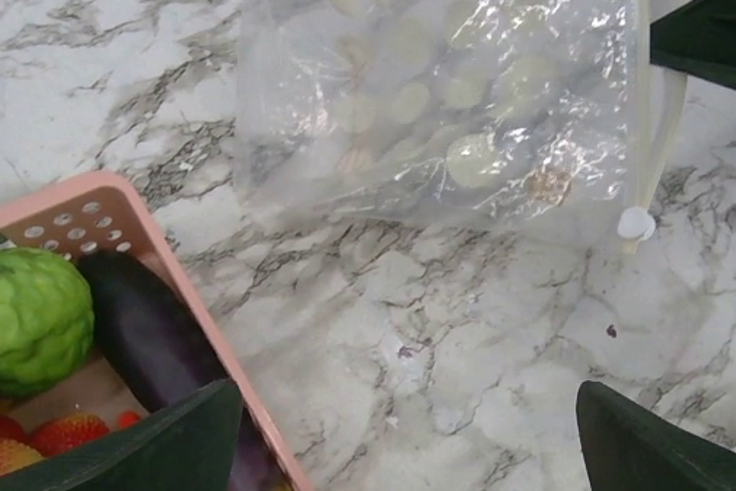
**Question:** Must the end effector translate rightward to align with the pink basket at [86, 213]?
**Answer:** No

**Question:** Should the hand be moved left or right to match up with the dark purple eggplant?
**Answer:** In this image, the dark purple eggplant sits on the gripper's left.

**Question:** what's the forward distance to the pink basket from the fingertips along the tool axis
A rough figure will do.
**Answer:** The approach-axis offset between the TCP and the pink basket is 155 mm.

**Question:** Work out how far the dark purple eggplant is from the camera's viewpoint. A rough figure will do.
**Answer:** Looking through the camera, the dark purple eggplant is about 305 mm away.

